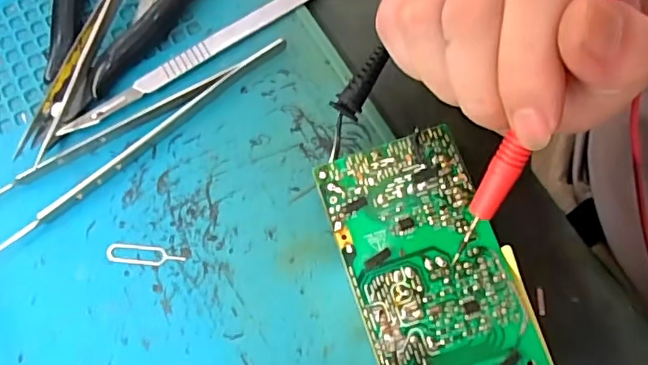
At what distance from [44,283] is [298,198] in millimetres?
110

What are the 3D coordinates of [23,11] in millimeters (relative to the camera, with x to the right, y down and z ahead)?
(-146, -83, 265)

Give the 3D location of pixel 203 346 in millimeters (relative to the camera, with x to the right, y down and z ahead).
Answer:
(-48, 65, 222)

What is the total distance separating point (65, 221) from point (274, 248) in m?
0.090

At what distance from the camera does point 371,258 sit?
8.19 inches

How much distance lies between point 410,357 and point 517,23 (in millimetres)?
117

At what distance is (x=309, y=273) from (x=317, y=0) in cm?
12.9

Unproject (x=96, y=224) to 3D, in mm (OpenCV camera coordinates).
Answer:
(-97, 18, 236)

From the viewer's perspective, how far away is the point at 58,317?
226mm

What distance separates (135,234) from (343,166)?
0.306ft

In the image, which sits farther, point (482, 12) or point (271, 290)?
point (271, 290)

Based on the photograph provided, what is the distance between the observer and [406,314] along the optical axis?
202 mm

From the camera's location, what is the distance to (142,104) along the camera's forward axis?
0.246 meters

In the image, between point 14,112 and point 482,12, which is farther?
point 14,112

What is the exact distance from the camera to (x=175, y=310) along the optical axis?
0.742 feet

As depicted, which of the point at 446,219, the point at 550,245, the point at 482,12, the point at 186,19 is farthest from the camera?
the point at 186,19

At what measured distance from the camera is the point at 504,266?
0.205 m

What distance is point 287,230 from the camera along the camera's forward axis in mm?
235

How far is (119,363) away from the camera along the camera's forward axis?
0.724 ft

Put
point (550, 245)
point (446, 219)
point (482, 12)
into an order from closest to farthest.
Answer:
point (482, 12), point (446, 219), point (550, 245)

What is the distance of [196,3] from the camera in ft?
0.867

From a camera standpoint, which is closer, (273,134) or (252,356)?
(252,356)
